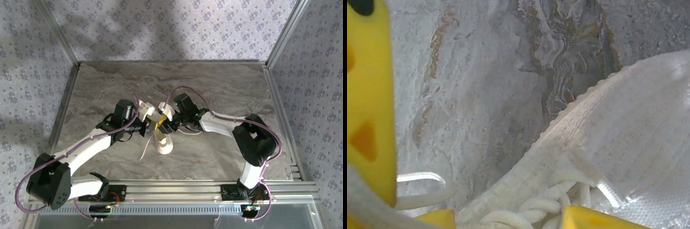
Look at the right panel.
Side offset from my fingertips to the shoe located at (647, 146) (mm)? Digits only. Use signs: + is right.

68

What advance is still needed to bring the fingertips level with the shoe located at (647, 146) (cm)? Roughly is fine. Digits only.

6

